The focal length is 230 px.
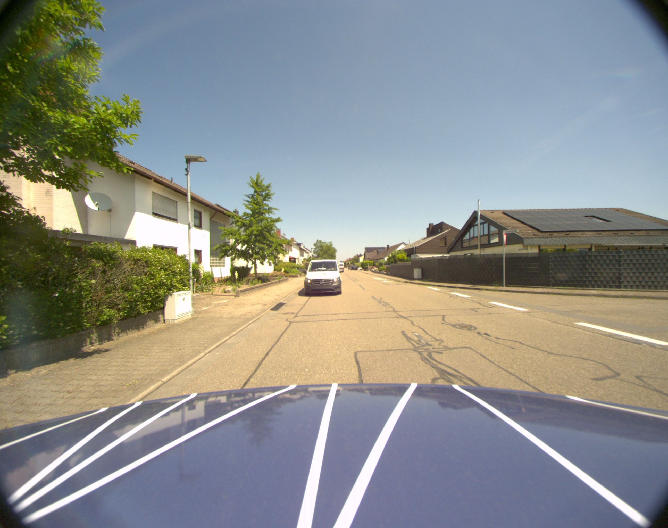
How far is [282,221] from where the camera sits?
1904cm

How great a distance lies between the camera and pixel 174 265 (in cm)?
672

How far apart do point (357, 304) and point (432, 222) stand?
119ft

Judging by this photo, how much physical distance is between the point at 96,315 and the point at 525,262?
17.1 metres

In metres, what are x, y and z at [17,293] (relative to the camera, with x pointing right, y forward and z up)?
(-4.51, 3.34, -0.37)

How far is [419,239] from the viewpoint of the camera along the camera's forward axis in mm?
47409

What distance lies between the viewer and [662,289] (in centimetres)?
1046

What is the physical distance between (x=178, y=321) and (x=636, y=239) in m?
29.0

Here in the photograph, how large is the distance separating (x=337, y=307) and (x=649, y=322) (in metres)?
8.56

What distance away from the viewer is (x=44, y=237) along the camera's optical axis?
18.4ft

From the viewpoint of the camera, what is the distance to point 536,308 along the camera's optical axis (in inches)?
310

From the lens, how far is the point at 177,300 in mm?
6344

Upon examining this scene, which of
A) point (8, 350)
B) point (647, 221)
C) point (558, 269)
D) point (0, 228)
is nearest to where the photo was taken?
point (8, 350)

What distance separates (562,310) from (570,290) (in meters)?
5.91

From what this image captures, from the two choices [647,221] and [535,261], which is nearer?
[535,261]

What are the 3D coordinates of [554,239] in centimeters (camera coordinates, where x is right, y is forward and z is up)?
(1632, 1744, 198)

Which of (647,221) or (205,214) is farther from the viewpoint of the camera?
(647,221)

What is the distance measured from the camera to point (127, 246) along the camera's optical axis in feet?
35.2

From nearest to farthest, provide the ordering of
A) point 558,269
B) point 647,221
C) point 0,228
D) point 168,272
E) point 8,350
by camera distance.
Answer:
point 8,350 → point 0,228 → point 168,272 → point 558,269 → point 647,221

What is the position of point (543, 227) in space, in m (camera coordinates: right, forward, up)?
(17.03, 19.14, 3.23)

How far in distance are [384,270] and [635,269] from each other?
3111cm

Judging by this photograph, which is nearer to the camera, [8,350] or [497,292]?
[8,350]

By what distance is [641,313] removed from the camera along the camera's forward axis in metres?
7.01
